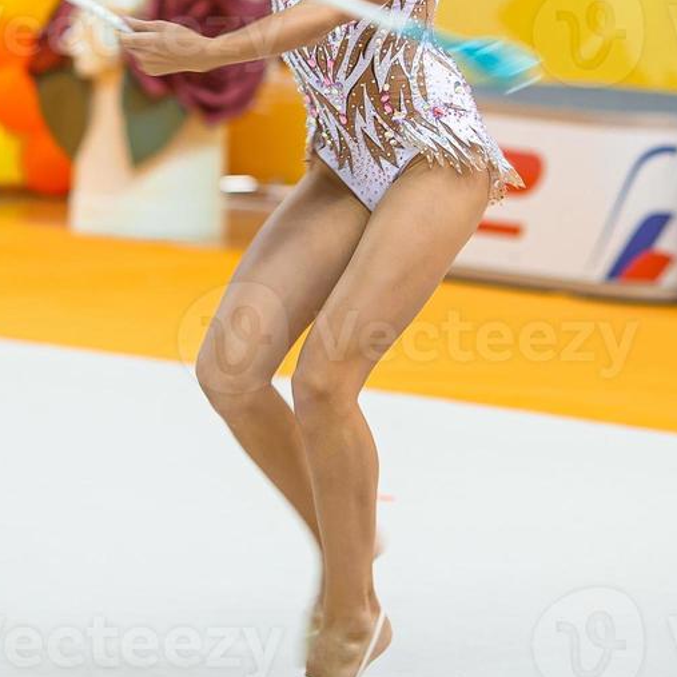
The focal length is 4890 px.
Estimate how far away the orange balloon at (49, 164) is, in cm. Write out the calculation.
Edges: (46, 131), (46, 195)
Real size ≈ 19.7 cm
Size in the image = 195 - 131 = 64 px
Distance from the camera = focal length * real size / size in the image = 4890 * 19.7 / 64 = 1505.2 cm
